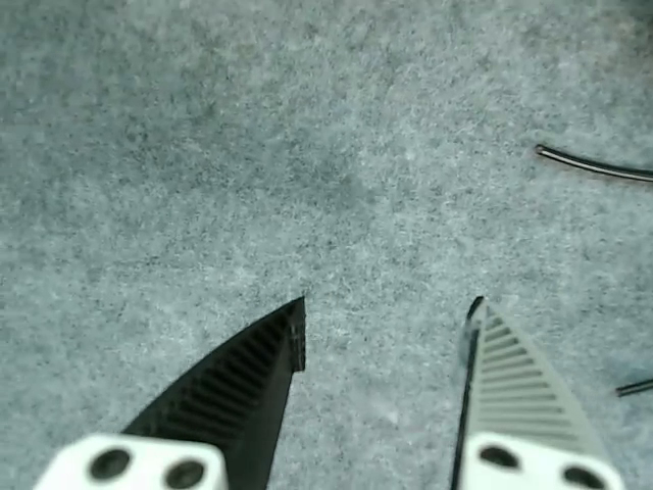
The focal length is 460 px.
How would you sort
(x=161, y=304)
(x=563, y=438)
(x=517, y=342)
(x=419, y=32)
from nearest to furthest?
(x=563, y=438) < (x=517, y=342) < (x=419, y=32) < (x=161, y=304)

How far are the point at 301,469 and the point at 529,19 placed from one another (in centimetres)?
18.1

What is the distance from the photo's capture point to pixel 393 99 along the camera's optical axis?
155mm

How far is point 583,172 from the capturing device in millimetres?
155

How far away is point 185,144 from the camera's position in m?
0.163

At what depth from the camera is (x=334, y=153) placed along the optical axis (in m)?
0.160

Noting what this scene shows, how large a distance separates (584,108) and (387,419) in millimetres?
130

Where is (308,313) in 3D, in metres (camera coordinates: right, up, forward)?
(-0.006, -0.026, 0.172)

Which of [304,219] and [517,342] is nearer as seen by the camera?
[517,342]

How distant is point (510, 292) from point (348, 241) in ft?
0.198

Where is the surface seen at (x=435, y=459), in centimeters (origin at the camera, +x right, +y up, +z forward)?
(4.2, -8.3, 18.0)

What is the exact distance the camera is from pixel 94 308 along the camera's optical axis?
0.178 metres

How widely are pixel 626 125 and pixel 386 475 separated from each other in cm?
15.3

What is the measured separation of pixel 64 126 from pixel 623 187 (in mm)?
195

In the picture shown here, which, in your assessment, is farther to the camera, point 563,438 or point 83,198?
point 83,198

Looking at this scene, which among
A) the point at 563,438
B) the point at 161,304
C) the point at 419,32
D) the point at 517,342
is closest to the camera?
the point at 563,438

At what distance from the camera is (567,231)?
15.9 centimetres

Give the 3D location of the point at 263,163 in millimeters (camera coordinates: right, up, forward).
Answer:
(-22, 29, 162)

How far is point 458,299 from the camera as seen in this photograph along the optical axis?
166mm

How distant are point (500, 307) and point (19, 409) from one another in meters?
0.195

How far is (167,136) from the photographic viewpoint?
0.163m

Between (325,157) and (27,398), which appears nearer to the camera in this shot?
(325,157)

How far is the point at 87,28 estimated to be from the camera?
0.158 metres
